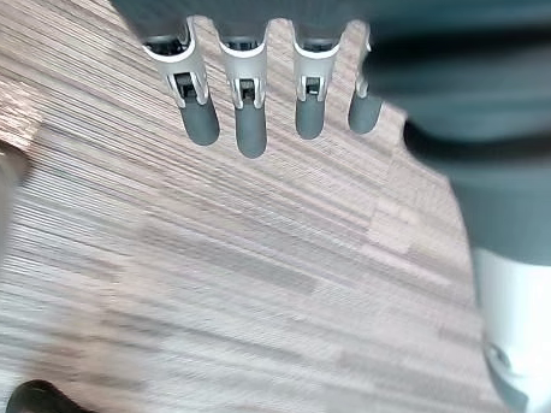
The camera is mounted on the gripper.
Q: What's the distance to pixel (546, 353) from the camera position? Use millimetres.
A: 81
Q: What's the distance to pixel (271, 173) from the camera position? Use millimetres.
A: 599
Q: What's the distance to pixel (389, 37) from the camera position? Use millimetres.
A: 56
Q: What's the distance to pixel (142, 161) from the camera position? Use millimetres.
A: 519
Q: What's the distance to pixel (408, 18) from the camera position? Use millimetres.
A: 51
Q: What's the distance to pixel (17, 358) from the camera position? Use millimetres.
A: 488
